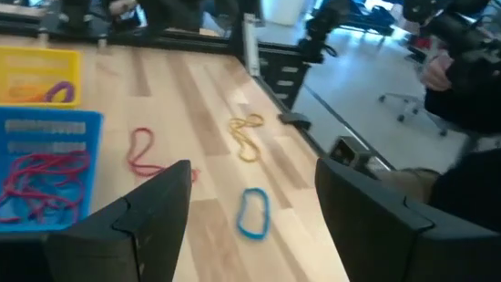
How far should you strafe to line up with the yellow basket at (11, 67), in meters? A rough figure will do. Relative to the jaws, the side-to-side position of the yellow basket at (11, 67) is 0.32m to the left.
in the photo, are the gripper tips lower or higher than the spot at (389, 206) In the photo, the gripper tips appear higher than the spot at (389, 206).
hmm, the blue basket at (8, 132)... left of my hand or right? In the photo, the blue basket at (8, 132) is found to the left of the gripper.
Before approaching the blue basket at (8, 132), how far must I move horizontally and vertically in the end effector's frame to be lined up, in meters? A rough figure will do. The sideways and vertical offset from the gripper's axis to the blue basket at (8, 132) is 0.25m to the left and 0.06m down.
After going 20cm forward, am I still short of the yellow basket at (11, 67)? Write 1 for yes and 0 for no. 1
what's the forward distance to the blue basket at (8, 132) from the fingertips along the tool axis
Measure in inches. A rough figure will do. In the gripper's forward direction, the gap from the tips to the blue basket at (8, 132) measures 7in.
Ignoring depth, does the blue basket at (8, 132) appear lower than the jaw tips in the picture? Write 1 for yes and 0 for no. 0.
